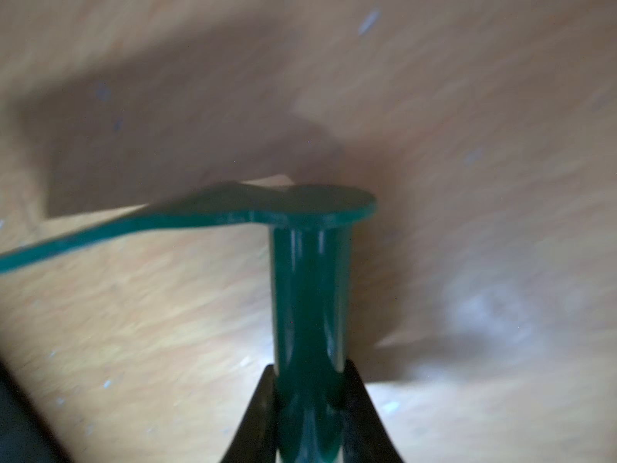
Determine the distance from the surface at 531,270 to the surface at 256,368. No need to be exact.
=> roughly 10 centimetres
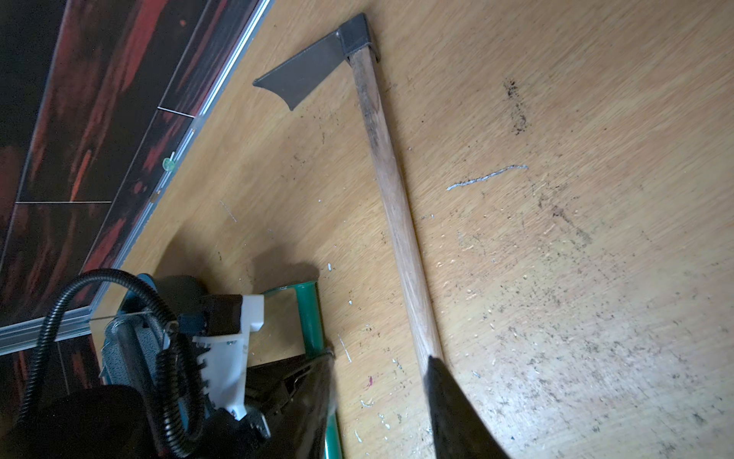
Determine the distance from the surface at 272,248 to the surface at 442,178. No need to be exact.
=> roughly 23 centimetres
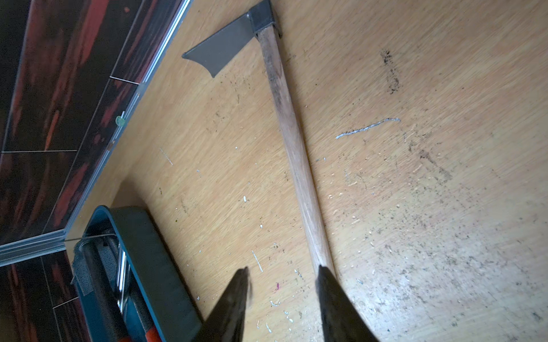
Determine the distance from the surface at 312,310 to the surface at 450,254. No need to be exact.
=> roughly 16 centimetres
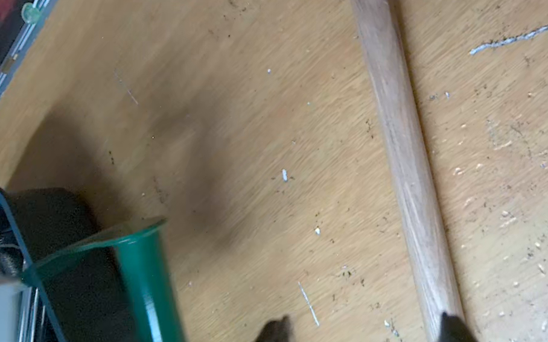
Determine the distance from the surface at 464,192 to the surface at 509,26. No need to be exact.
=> roughly 9 centimetres
